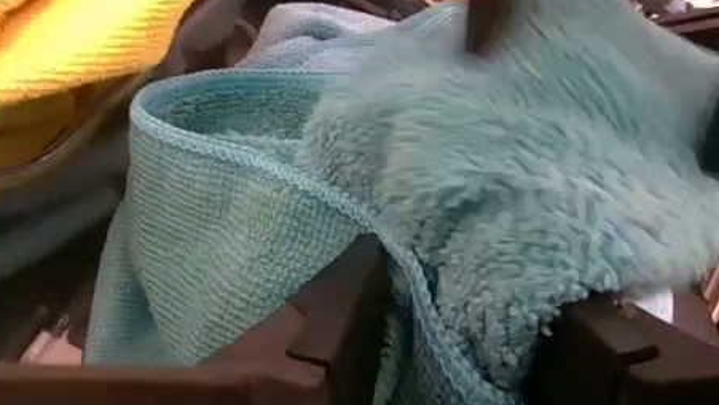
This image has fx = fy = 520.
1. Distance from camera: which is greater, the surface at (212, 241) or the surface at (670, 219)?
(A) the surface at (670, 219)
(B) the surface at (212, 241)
(B)
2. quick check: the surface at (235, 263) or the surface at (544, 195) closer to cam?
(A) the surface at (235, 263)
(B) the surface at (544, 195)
(B)
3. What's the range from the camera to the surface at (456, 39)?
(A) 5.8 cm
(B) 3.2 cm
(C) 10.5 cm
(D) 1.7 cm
(C)
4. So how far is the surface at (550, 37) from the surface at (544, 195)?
3.5 cm
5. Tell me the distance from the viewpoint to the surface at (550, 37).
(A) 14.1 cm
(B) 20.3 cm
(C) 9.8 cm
(C)
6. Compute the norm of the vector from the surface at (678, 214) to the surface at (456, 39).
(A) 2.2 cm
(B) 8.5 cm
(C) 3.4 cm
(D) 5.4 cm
(D)
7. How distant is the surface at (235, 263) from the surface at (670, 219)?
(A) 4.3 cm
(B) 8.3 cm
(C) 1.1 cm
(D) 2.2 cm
(B)
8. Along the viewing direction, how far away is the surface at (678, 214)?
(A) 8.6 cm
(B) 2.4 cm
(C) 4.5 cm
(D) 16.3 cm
(A)
